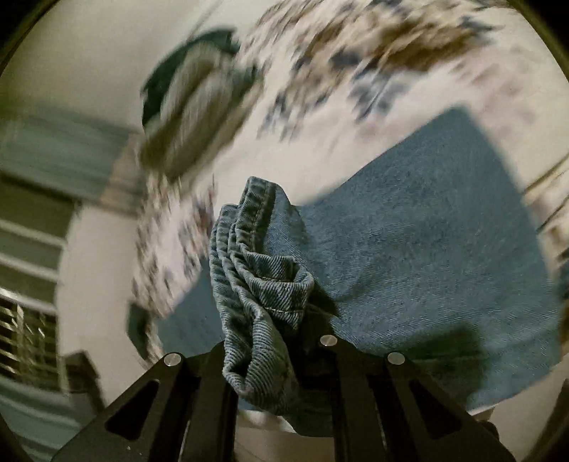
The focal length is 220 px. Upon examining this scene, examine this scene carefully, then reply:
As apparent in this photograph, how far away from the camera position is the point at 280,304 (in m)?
0.094

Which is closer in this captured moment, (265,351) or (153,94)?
(265,351)

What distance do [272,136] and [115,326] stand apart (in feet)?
4.332

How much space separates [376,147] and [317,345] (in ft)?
0.507

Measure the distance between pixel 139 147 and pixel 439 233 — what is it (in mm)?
530

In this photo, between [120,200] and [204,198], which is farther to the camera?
[120,200]

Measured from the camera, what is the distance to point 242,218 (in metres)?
0.133

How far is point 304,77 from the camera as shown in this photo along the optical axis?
0.774 ft

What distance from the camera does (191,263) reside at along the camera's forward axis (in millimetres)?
355

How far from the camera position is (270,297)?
94mm

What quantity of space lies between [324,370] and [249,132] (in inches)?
12.71

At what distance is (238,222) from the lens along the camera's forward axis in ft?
0.431

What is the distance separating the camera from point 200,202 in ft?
1.226

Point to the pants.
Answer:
[409,249]

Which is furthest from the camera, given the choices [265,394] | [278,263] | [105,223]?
[105,223]

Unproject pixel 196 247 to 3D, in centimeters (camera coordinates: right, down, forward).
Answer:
(-14.9, 1.1, 35.1)

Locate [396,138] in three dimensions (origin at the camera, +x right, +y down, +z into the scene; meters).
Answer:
(0.090, -0.083, 0.143)

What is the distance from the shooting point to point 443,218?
11.6 centimetres
